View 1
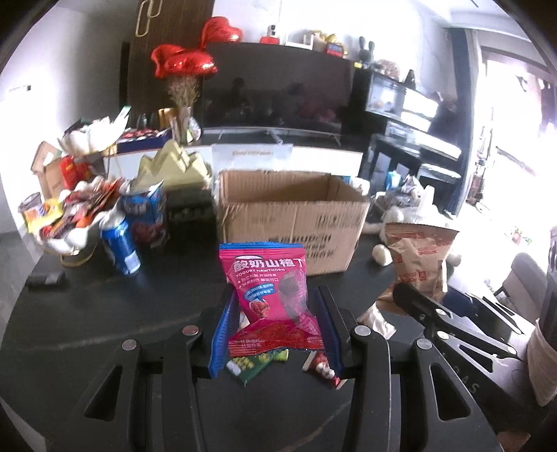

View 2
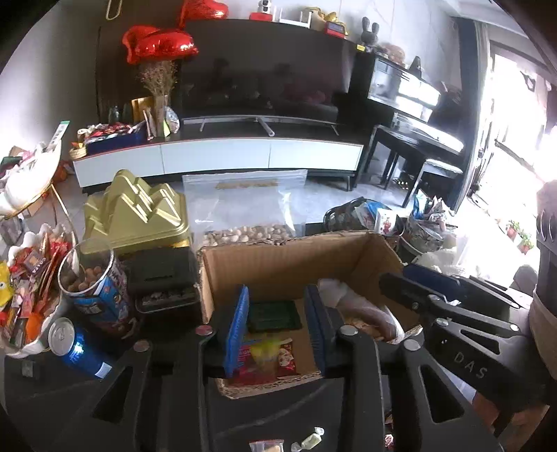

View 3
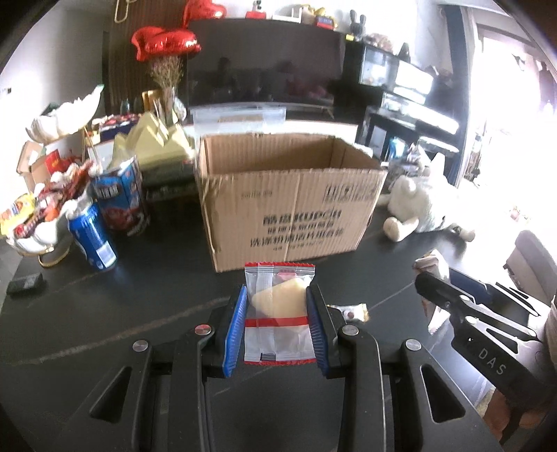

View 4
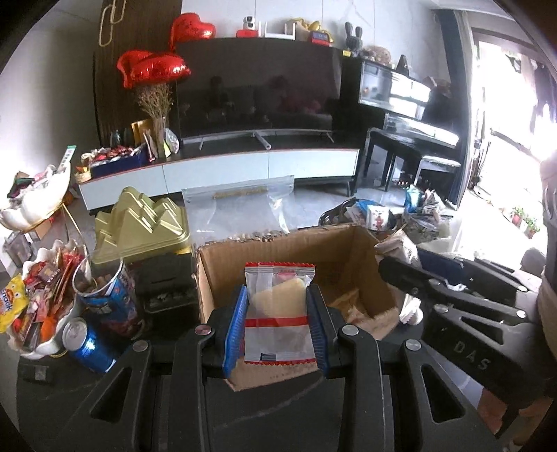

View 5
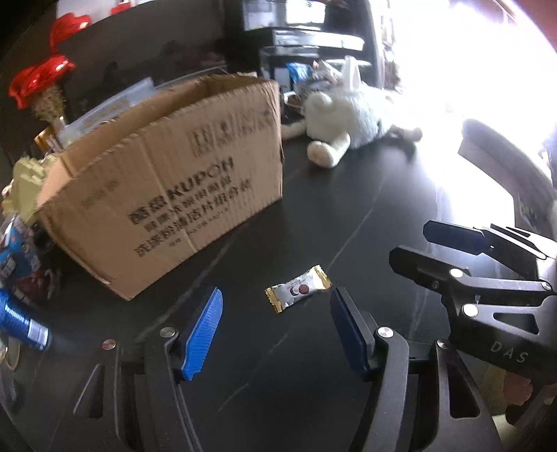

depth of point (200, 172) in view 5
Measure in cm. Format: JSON {"estimate_cm": 16.7}
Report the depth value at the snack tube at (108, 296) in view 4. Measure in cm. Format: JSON {"estimate_cm": 21.1}
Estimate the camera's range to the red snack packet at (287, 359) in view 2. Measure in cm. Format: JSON {"estimate_cm": 26.1}
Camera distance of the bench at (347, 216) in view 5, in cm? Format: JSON {"estimate_cm": 25.2}
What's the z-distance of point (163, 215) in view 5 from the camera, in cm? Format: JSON {"estimate_cm": 16.6}
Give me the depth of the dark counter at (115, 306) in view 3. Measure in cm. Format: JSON {"estimate_cm": 22.9}
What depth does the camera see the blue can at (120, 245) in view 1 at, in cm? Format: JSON {"estimate_cm": 29.6}
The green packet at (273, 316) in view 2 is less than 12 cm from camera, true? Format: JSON {"estimate": false}
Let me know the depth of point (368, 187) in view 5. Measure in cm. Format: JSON {"estimate_cm": 28.4}
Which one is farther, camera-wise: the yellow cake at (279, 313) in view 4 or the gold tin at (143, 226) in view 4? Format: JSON {"estimate": "gold tin"}
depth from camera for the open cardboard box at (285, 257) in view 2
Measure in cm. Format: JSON {"estimate_cm": 26.3}
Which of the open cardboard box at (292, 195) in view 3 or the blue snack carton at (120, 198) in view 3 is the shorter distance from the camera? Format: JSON {"estimate": "open cardboard box"}
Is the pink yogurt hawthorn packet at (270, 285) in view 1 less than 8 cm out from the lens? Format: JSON {"estimate": false}
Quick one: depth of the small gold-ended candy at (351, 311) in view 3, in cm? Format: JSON {"estimate_cm": 25.0}
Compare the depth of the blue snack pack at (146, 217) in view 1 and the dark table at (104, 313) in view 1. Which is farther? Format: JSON {"estimate": "blue snack pack"}
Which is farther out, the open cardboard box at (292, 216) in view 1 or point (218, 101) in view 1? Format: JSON {"estimate": "point (218, 101) in view 1"}
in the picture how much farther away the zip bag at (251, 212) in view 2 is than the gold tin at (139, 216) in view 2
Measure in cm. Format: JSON {"estimate_cm": 8.8}
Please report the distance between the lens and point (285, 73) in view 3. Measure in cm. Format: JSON {"estimate_cm": 124.6}
